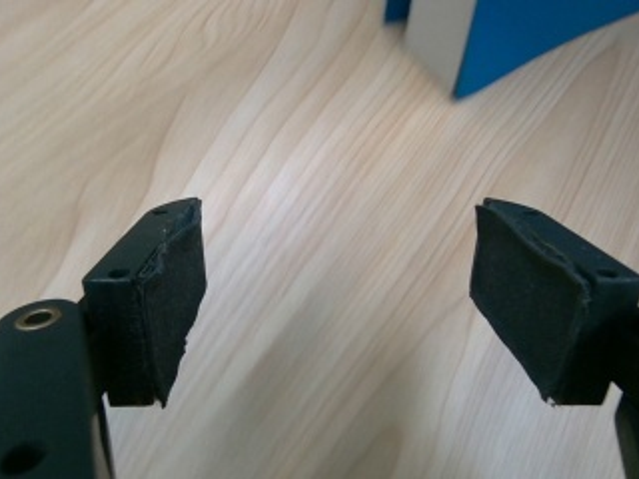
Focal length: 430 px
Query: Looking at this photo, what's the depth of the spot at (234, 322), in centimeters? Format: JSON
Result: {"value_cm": 13.3}
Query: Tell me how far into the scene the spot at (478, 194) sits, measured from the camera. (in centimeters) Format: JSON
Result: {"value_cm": 15.6}
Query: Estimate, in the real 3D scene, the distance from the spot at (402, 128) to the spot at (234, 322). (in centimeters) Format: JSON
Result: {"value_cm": 9.8}
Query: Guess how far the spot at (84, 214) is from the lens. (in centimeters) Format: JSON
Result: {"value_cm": 15.0}
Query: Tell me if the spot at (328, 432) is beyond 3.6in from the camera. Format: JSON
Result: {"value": true}
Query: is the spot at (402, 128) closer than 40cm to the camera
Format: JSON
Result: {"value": true}
